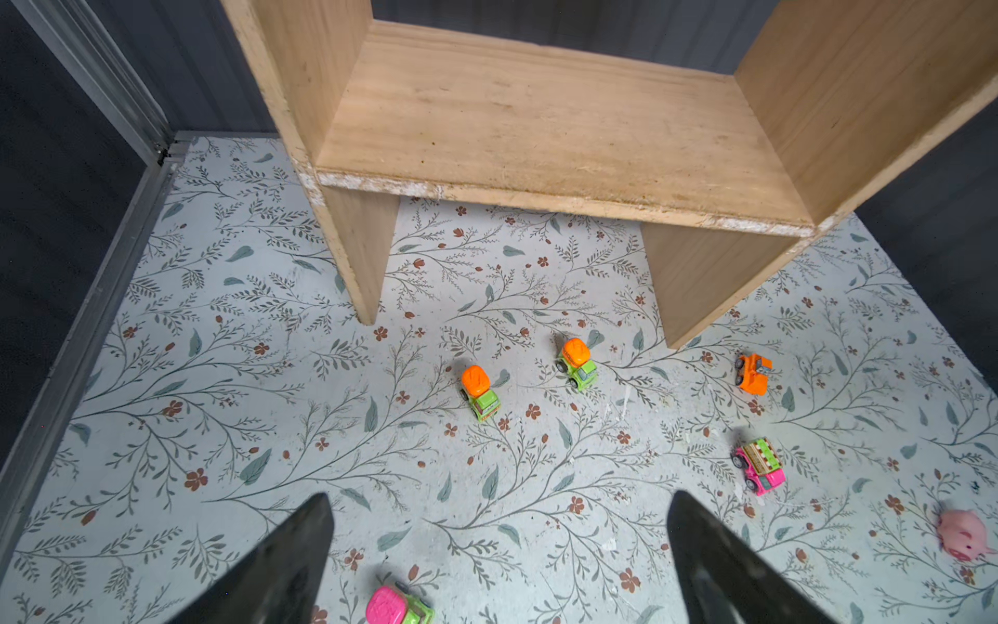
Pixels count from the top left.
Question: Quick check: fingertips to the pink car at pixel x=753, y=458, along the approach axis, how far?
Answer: ~20.3 centimetres.

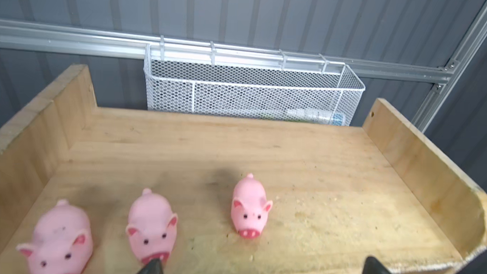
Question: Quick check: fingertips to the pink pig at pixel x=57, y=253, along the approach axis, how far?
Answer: ~3.7 centimetres.

